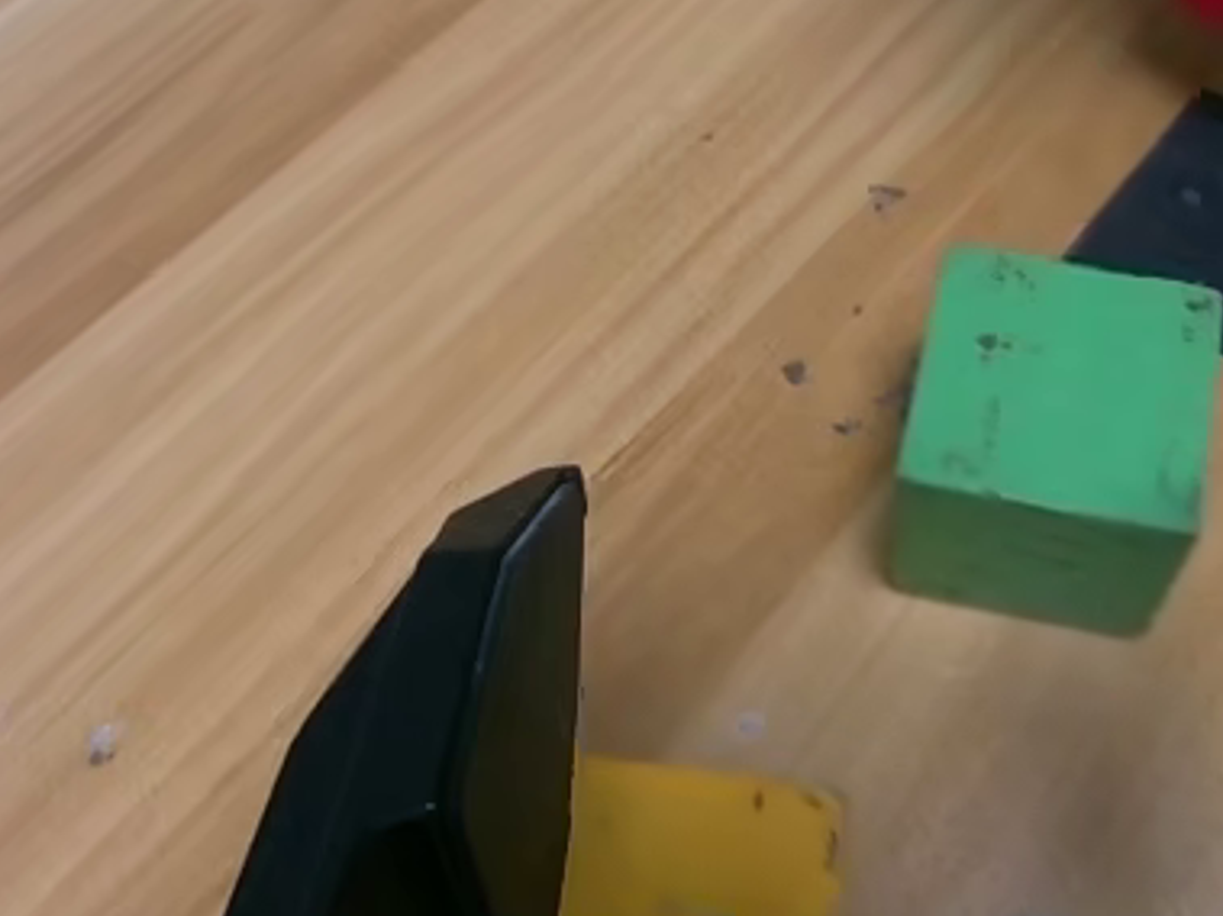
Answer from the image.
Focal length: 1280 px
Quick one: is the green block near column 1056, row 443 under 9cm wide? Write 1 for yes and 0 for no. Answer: 1
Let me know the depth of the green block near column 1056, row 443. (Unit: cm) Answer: Around 16.8cm.
